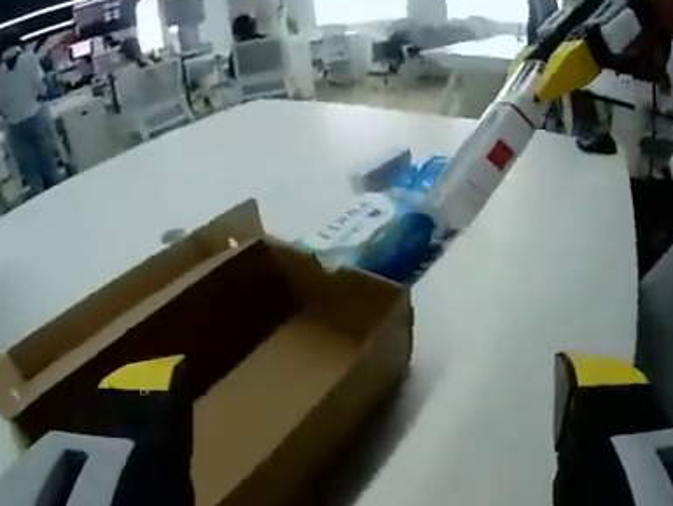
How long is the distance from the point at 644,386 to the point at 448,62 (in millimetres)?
2345

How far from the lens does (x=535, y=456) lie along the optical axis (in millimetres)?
219

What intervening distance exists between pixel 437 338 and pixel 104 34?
3.562 m

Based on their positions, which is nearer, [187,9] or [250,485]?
[250,485]

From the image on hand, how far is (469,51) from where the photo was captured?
2.037 m

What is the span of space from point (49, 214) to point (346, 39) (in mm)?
4666

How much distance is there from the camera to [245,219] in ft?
1.195

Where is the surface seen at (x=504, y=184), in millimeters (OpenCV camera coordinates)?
(273, -106, 552)

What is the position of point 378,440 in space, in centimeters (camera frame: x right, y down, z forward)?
(2.9, 14.5, 25.8)

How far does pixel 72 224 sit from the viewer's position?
589 mm

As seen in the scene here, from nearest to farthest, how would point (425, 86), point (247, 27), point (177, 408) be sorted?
point (177, 408), point (247, 27), point (425, 86)

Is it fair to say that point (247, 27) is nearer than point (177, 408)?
No

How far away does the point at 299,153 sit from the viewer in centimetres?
74.1

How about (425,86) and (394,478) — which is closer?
(394,478)

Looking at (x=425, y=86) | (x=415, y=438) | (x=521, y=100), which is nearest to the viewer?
(x=521, y=100)

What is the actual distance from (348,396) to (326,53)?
498.7 centimetres

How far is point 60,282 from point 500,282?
1.969 feet

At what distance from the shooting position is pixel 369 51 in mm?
4365

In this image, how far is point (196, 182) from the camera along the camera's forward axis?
2.221 ft

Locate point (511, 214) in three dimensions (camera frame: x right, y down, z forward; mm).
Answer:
(246, -49, 481)

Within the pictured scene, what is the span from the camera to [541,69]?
185 mm

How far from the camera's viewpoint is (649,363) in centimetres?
26.2

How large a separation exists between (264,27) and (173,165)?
9.020ft
